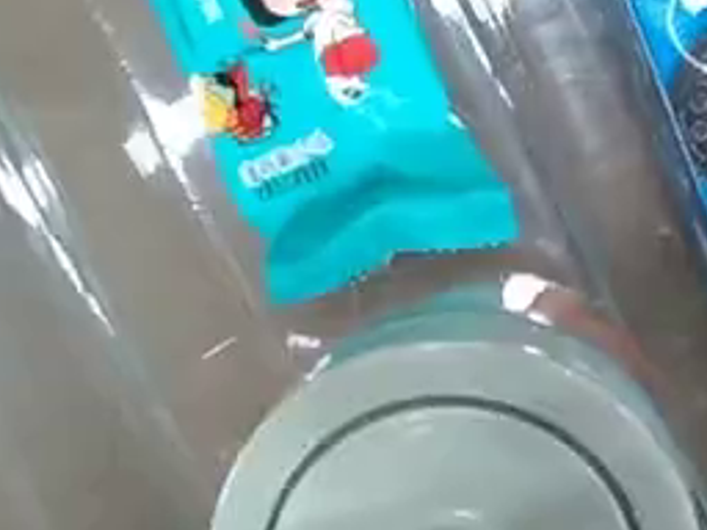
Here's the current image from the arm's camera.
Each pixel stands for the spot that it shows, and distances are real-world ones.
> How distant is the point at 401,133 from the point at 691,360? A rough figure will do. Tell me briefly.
It's about 164 millimeters.
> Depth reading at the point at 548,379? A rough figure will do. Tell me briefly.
Approximately 159 millimeters.
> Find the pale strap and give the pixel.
I don't see the pale strap anywhere in the frame.
